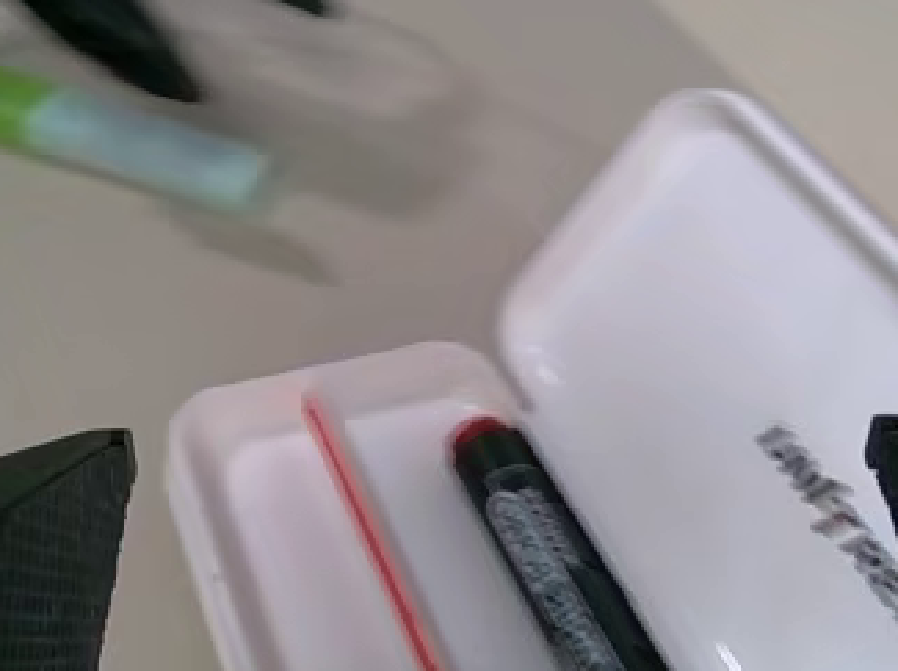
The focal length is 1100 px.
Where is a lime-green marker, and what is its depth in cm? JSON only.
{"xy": [1, 106], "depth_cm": 33.1}
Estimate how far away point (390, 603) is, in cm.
23.7
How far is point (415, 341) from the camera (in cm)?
29.6
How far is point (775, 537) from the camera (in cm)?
22.8
